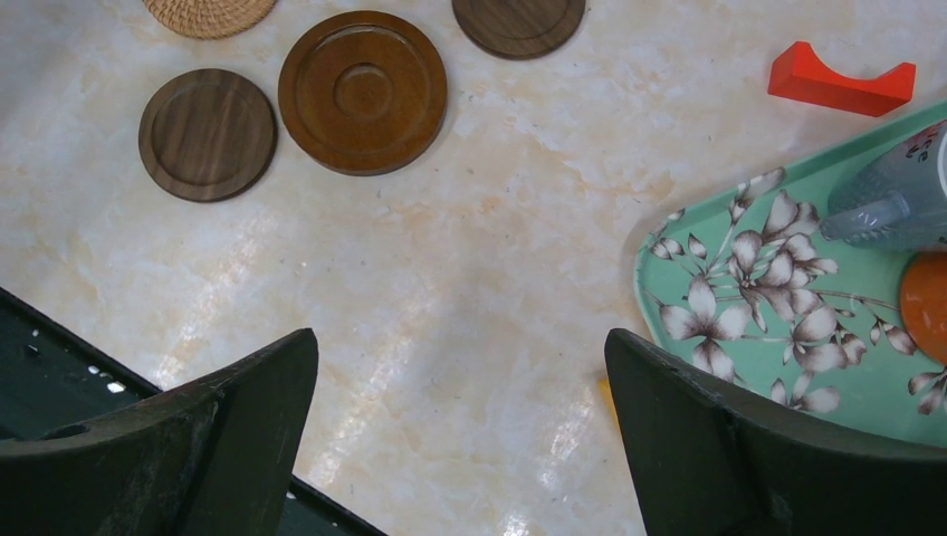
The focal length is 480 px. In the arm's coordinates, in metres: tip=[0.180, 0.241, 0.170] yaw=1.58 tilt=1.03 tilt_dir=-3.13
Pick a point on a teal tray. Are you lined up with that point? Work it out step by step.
Teal tray: pixel (759, 279)
Where the gripper would land, going straight down: (466, 343)
Offset right in the picture ≈ 0.186 m
Offset up in the picture ≈ 0.039 m
Picture right, in the arm's axes = (cos(yaw), sin(yaw)) = (cos(1.58), sin(1.58)) = (-0.009, 1.000)
Picture up, in the arm's axes = (-sin(yaw), cos(yaw)) = (-1.000, -0.009)
Move = offset right × picture right + offset up × picture up = 0.186 × (-0.009, 1.000) + 0.039 × (-1.000, -0.009) = (-0.041, 0.186) m
New position = tip + move = (0.180, 0.241) + (-0.041, 0.186) = (0.139, 0.427) m
Length of the move = √((-0.041)² + 0.186²) = 0.190 m
Lined up (within 0.02 m)? 0.190 ≥ 0.02, so no
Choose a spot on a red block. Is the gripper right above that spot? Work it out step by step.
Red block: pixel (840, 80)
Where the gripper would land, going straight down: (466, 343)
Offset right in the picture ≈ 0.232 m
Offset up in the picture ≈ 0.161 m
Picture right, in the arm's axes = (cos(yaw), sin(yaw)) = (cos(1.58), sin(1.58)) = (-0.009, 1.000)
Picture up, in the arm's axes = (-sin(yaw), cos(yaw)) = (-1.000, -0.009)
Move = offset right × picture right + offset up × picture up = 0.232 × (-0.009, 1.000) + 0.161 × (-1.000, -0.009) = (-0.163, 0.231) m
New position = tip + move = (0.180, 0.241) + (-0.163, 0.231) = (0.017, 0.472) m
Length of the move = √((-0.163)² + 0.231²) = 0.283 m
Lined up (within 0.02 m)? 0.283 ≥ 0.02, so no
